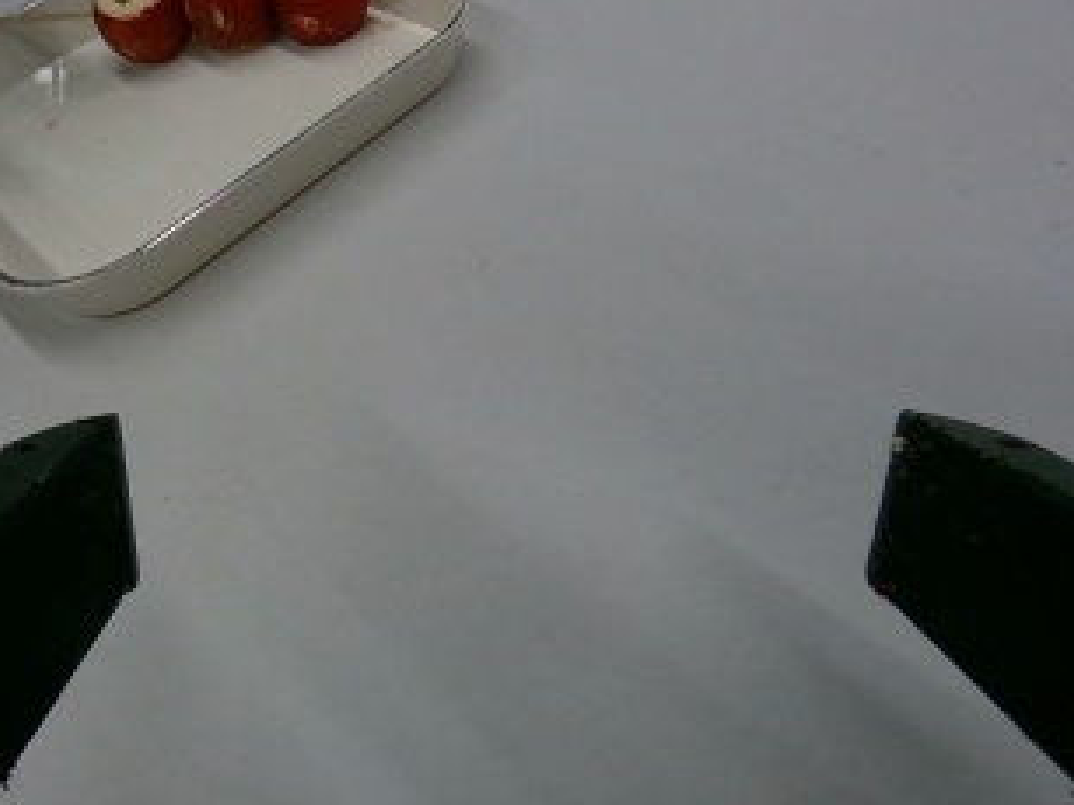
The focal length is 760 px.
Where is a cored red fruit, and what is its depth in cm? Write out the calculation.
Location: (145, 26)
Endpoints: (96, 14), (183, 14)
Size in pixels = 183 − 96 = 87 px
Actual size ≈ 2.6 cm
Distance from the camera = focal length × actual size / size in pixels = 760 × 2.6 / 87 = 22.7 cm
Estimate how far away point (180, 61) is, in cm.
24.7
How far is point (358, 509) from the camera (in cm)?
14.1
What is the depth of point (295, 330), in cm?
17.1
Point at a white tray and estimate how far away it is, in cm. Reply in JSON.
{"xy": [89, 166], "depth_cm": 22.3}
